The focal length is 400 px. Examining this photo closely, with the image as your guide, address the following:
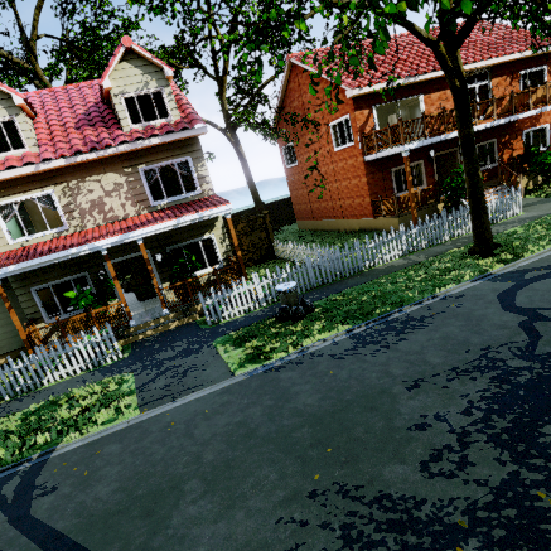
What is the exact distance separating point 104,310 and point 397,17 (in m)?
12.4

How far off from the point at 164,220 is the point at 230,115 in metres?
16.8

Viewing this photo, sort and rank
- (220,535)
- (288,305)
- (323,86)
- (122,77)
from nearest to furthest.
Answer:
(220,535), (288,305), (122,77), (323,86)

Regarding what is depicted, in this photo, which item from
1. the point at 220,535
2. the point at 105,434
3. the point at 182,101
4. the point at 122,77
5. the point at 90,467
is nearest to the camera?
the point at 220,535

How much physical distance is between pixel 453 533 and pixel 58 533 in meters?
5.41

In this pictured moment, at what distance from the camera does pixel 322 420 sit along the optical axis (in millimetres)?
6651

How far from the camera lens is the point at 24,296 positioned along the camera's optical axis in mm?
14453

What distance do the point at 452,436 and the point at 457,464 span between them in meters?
0.57

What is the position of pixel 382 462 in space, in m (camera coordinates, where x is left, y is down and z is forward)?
(-1.49, 2.60, 5.33)

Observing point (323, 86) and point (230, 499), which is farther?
point (323, 86)

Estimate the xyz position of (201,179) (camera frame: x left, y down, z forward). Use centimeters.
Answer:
(290, -362, 1625)

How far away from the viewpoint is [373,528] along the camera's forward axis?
4.32 m

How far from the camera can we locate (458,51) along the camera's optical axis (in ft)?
40.1

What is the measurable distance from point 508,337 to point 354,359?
301 cm

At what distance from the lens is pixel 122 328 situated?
1354cm

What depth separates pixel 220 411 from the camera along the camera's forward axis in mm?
7841

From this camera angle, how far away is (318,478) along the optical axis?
17.4 feet

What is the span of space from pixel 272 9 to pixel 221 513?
6396 millimetres

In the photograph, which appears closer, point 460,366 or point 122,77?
point 460,366

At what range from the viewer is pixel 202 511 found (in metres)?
5.24

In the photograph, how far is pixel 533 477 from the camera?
4.49 meters

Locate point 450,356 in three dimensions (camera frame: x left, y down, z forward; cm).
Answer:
(-339, 159, 768)

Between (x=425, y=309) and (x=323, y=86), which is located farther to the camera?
(x=323, y=86)
